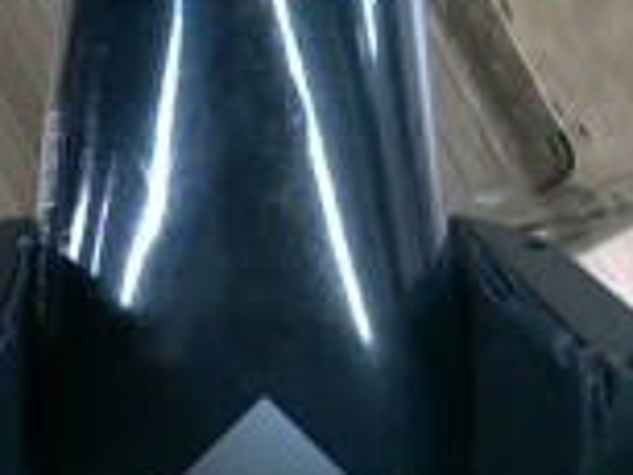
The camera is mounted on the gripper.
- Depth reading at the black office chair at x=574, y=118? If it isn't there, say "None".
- None
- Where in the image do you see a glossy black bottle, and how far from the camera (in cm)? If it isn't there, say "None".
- x=242, y=113, 8.4 cm
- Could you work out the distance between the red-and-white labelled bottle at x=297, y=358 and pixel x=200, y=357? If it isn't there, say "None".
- None
